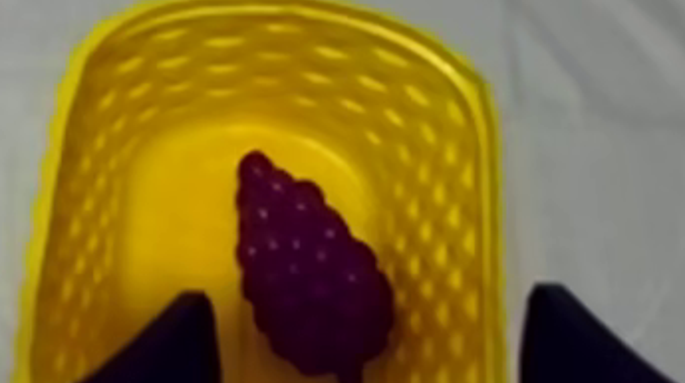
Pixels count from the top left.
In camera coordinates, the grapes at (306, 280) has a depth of 34.9 cm.
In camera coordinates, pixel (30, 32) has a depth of 41.5 cm.
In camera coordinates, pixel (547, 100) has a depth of 45.5 cm.
